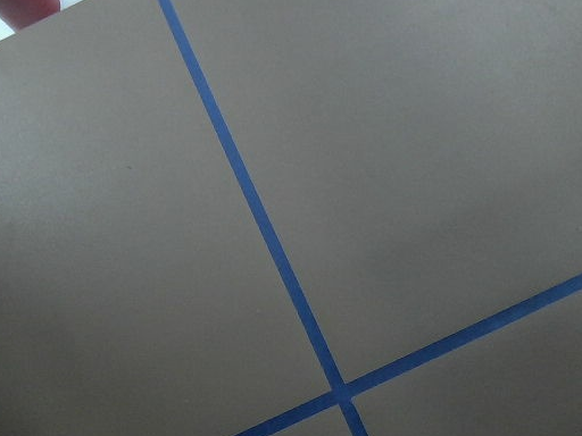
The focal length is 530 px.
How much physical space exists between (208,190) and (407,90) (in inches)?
6.97

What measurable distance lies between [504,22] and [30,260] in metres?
0.426

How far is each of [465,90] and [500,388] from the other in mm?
225

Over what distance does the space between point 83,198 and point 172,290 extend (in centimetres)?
10.9

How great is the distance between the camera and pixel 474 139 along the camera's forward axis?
0.406 m

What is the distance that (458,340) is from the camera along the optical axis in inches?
14.75

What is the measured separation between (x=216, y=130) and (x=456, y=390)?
0.269 metres

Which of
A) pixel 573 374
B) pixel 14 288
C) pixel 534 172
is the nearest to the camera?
pixel 573 374

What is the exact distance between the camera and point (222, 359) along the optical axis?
39.1 centimetres

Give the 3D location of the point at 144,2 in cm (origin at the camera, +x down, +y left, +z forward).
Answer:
(-18.9, 12.8, 46.8)

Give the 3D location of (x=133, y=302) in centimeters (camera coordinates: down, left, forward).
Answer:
(6.6, 12.2, 40.9)

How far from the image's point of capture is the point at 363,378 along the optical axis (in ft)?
1.235

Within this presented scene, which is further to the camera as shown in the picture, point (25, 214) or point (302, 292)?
point (25, 214)

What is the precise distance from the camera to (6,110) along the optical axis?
460mm

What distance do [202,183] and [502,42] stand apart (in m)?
0.264

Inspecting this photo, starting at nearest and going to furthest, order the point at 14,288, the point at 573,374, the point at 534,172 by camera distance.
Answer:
the point at 573,374, the point at 534,172, the point at 14,288

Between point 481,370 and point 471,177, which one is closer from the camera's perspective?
point 481,370

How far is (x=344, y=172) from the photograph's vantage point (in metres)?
0.412

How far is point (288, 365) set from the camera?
38.5 centimetres

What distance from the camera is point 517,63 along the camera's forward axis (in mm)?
416

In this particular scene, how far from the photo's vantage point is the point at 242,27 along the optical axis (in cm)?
45.1

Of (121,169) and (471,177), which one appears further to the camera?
(121,169)

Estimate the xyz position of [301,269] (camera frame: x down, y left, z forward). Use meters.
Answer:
(0.039, -0.008, 0.399)
